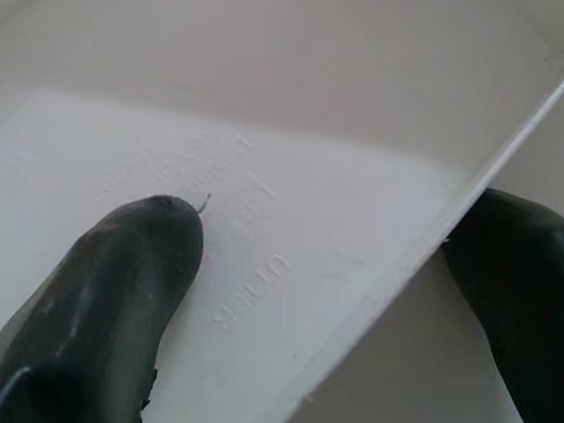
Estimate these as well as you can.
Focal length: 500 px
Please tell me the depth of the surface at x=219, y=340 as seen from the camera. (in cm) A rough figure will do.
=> around 10 centimeters
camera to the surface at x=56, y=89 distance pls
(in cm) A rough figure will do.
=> around 15 centimeters
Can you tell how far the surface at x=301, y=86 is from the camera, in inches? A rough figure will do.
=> around 5 inches
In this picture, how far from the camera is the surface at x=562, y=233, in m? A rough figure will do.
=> around 0.07 meters
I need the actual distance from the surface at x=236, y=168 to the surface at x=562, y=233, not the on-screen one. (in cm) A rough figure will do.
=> around 7 centimeters
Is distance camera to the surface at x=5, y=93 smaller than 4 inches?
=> no
